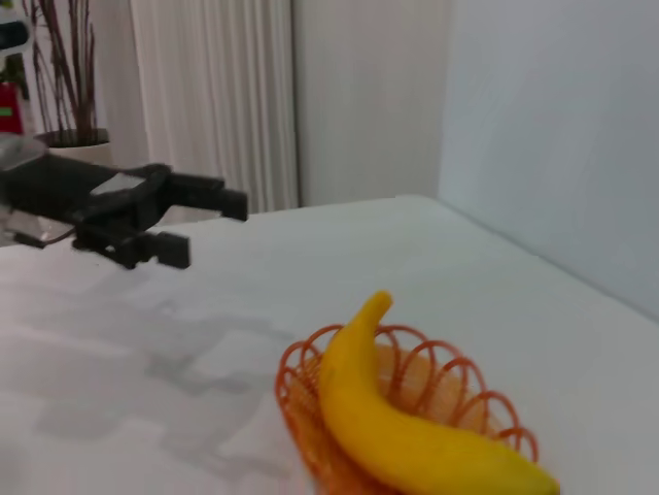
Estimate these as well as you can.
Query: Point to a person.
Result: Not visible
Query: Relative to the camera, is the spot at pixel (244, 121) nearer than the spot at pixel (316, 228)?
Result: No
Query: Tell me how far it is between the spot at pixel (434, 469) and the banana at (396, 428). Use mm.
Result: 32
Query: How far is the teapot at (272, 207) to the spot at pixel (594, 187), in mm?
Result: Not visible
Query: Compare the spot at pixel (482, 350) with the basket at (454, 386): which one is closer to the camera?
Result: basket at (454, 386)
